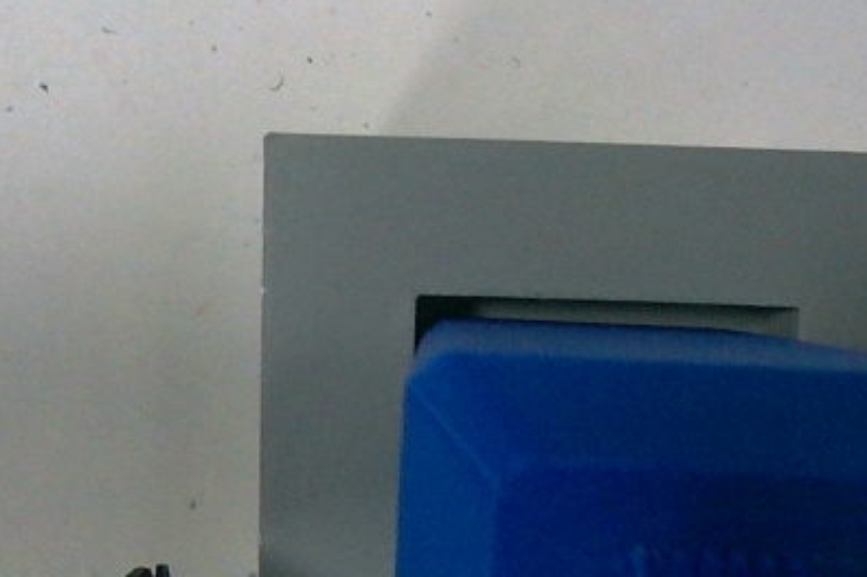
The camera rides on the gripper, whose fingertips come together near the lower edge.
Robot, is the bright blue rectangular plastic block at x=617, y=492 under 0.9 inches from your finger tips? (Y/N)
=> N
